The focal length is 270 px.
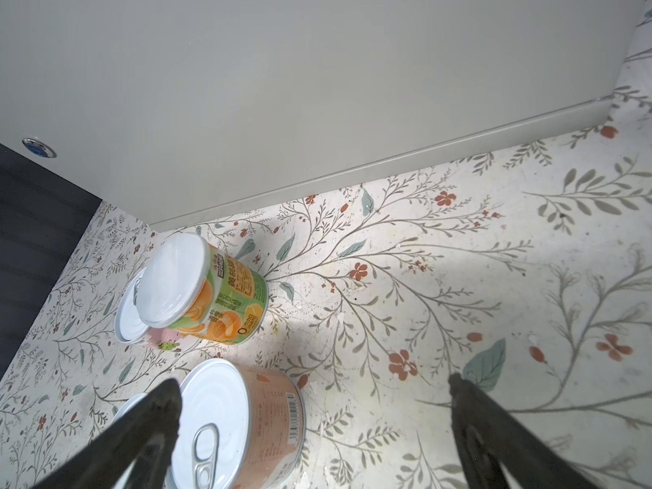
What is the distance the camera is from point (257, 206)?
0.337m

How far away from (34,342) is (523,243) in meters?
0.758

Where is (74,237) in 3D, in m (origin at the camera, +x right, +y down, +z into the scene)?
(-0.609, -0.016, 0.642)

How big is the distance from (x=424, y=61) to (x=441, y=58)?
0.010 metres

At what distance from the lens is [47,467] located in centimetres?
32.4

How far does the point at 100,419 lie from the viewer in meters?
0.316

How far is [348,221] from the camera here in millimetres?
266

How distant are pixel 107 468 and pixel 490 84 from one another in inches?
9.61

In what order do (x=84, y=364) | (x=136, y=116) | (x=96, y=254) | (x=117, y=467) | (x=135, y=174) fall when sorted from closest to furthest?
(x=117, y=467)
(x=136, y=116)
(x=135, y=174)
(x=84, y=364)
(x=96, y=254)

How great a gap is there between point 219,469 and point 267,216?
0.229 metres

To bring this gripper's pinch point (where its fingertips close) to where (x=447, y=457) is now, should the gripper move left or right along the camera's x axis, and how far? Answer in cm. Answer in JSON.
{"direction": "right", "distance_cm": 7.3}

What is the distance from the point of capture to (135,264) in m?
0.435

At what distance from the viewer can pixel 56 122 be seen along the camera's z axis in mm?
250

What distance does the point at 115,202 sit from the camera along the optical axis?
0.374 m

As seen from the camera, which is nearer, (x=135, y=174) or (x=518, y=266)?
(x=518, y=266)

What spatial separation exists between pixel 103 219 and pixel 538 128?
29.76 inches

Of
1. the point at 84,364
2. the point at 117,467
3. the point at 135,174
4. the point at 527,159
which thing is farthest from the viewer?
the point at 84,364

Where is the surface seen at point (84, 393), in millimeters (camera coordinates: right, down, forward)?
(-317, 182, 353)

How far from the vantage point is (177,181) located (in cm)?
31.2

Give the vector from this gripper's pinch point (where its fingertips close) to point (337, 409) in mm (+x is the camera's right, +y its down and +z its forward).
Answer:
(12, 62, 104)

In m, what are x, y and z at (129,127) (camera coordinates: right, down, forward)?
(-0.182, -0.102, 0.247)

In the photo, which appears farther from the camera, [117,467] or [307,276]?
[307,276]

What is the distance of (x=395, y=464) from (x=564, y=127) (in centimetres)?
24.2

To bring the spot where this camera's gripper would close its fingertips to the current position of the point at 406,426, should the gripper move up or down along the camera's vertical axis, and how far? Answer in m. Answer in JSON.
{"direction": "down", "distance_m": 0.058}

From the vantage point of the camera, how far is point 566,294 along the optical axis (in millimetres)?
166

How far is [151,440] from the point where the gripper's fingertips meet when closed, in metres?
0.049

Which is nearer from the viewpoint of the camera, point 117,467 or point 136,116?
point 117,467
